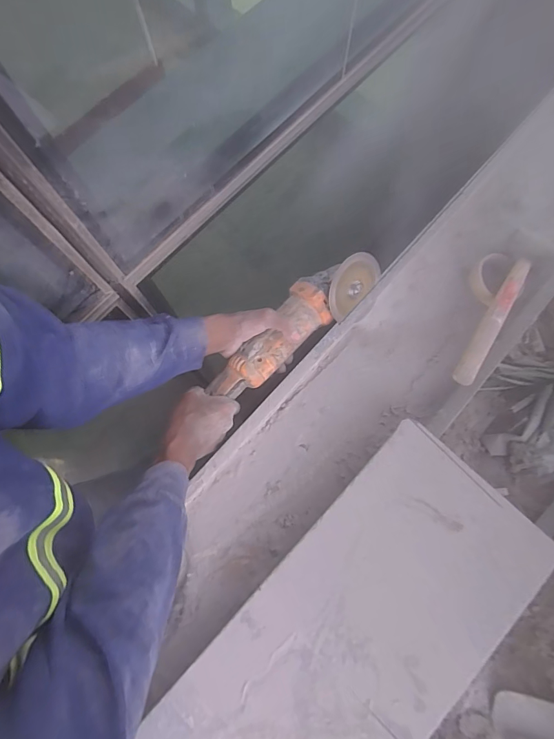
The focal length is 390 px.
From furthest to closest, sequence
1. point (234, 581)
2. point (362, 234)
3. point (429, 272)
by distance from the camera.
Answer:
point (362, 234)
point (429, 272)
point (234, 581)

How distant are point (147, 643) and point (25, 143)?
38.7 centimetres

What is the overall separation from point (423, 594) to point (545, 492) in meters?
0.314

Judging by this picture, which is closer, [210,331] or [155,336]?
[155,336]

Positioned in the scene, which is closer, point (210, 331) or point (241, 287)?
point (210, 331)

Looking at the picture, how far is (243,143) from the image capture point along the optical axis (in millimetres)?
487

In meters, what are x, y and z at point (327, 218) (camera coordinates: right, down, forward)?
(0.095, -0.285, 0.728)

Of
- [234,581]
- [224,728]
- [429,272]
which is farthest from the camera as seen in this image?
[429,272]

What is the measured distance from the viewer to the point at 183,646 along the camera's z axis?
527 mm

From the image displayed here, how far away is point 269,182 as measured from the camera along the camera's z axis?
68.6 centimetres

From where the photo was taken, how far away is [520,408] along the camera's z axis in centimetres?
68.3

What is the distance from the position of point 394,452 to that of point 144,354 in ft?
1.146

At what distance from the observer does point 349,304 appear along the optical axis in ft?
1.957

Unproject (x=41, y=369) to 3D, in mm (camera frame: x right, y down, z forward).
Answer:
(-203, 0, 332)

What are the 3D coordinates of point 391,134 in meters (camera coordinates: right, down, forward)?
(0.193, -0.396, 0.650)

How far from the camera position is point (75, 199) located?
1.124 feet

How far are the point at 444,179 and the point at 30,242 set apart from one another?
2.152ft

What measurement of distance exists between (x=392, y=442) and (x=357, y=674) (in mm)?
283

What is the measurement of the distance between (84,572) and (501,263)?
68.4 cm

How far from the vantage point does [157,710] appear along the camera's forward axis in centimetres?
46.3

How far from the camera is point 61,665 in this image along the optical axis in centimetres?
25.1

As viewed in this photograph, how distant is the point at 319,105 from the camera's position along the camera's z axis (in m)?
0.535
